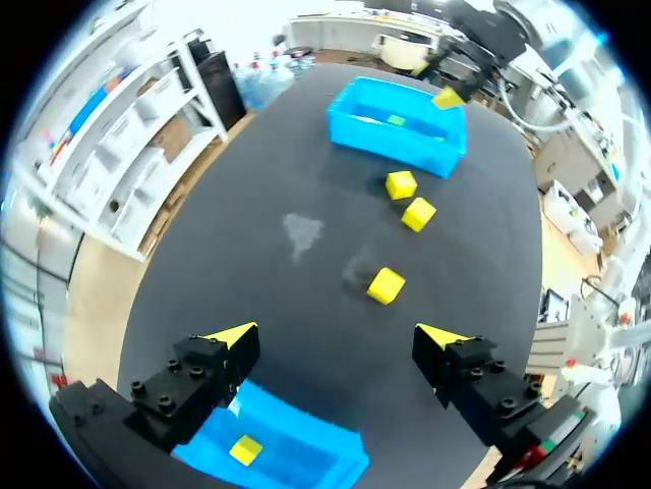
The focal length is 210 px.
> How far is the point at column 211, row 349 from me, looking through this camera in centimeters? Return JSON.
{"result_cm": 6.2}
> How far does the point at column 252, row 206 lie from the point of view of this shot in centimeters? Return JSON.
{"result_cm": 31.6}
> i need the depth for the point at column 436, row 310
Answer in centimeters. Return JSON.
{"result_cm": 25.4}
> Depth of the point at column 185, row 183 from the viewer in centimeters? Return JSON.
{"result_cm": 124.7}
